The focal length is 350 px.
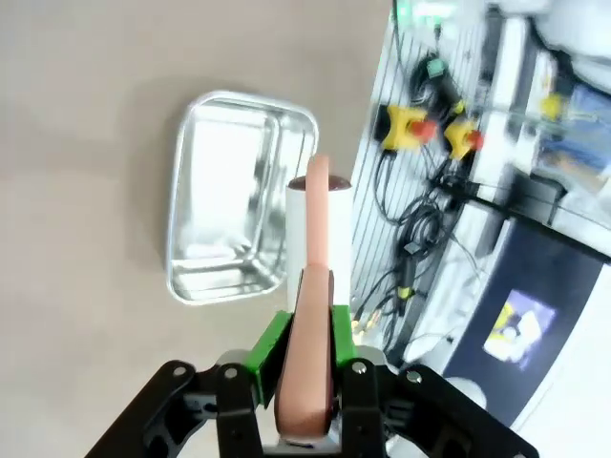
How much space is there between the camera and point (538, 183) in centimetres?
97.6

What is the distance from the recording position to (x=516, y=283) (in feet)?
2.720

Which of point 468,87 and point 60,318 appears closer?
point 60,318

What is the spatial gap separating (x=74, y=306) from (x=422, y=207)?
745 mm

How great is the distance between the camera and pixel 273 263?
36.2 cm

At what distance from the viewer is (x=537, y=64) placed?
2.974ft

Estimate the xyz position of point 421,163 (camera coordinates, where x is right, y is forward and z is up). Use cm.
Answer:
(26.7, 75.3, 16.2)

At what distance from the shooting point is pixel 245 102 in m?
0.253

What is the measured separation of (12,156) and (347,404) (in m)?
0.287

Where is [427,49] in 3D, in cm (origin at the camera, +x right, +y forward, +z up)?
(25.7, 62.4, 38.8)

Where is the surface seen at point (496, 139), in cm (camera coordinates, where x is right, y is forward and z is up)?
(55.7, 87.4, 27.4)

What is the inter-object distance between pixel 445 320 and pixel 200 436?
0.894 meters

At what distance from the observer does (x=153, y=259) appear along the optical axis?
1.036 ft

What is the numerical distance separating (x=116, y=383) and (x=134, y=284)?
0.449ft

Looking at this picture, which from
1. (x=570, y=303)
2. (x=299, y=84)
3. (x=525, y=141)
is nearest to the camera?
(x=299, y=84)

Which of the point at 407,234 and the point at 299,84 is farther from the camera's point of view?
the point at 407,234

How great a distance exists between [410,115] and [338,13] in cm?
30.5

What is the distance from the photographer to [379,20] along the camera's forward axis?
356 millimetres

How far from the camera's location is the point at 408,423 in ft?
0.323

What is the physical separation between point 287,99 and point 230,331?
28.1 cm

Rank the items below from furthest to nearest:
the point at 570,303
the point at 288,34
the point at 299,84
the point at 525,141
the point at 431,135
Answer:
the point at 525,141 → the point at 570,303 → the point at 431,135 → the point at 299,84 → the point at 288,34

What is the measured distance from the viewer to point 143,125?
260mm
